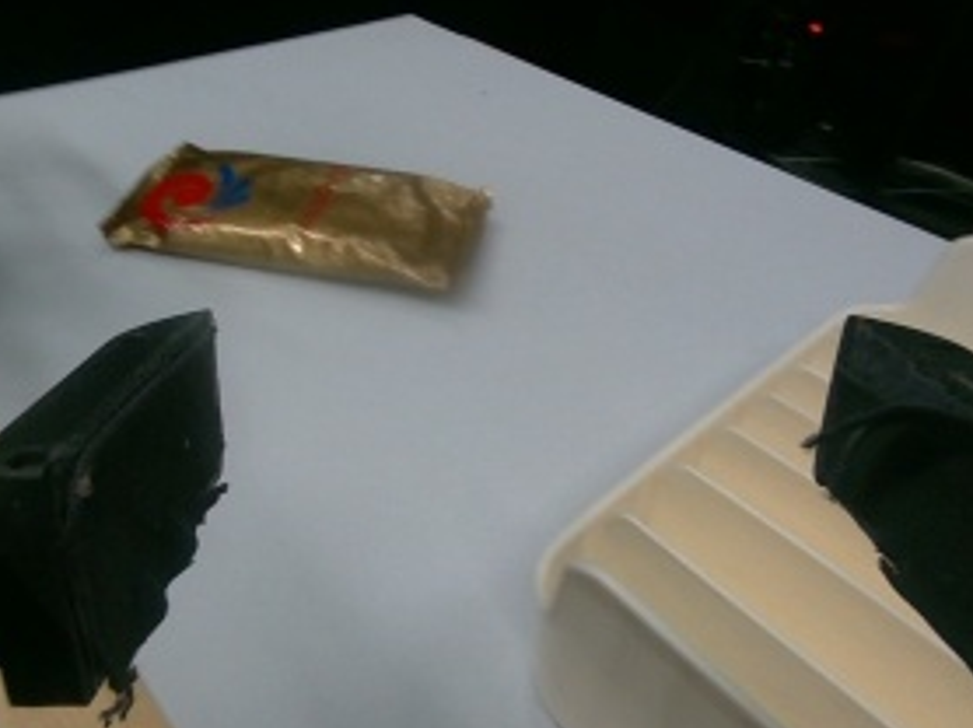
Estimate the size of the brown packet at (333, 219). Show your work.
True span ≈ 19.3 cm
Endpoints: (132, 192), (478, 239)
Span in the image = √((478 − 132)² + (239 − 192)²) = 349 px
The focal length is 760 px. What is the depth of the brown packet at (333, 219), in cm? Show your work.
Depth = focal length × true span ÷ span in the image = 760 × 19.3 ÷ 349 = 42.0 cm
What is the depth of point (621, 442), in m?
0.319
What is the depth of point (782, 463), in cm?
23.1
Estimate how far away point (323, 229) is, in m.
0.391
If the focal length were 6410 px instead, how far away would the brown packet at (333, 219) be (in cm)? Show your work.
Depth = focal length × true span ÷ span in the image = 6410 × 19.3 ÷ 349 = 354.5 cm
